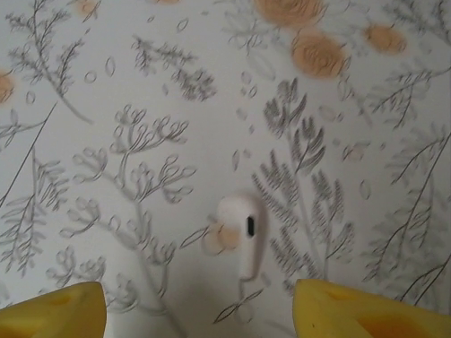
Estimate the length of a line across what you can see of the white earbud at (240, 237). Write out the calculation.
Actual size ~ 3.4 cm
Edge pixels: (238, 193), (242, 278)
Apparent size = sqrt((242 - 238)**2 + (278 - 193)**2) = 85 px
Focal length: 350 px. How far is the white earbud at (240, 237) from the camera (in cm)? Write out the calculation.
Depth = focal length * actual size / apparent size = 350 * 3.4 / 85 = 14.0 cm
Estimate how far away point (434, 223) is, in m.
0.143
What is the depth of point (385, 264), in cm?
13.7
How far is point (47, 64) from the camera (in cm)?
17.7
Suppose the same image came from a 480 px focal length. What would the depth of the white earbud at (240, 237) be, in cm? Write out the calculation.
Depth = focal length * actual size / apparent size = 480 * 3.4 / 85 = 19.2 cm
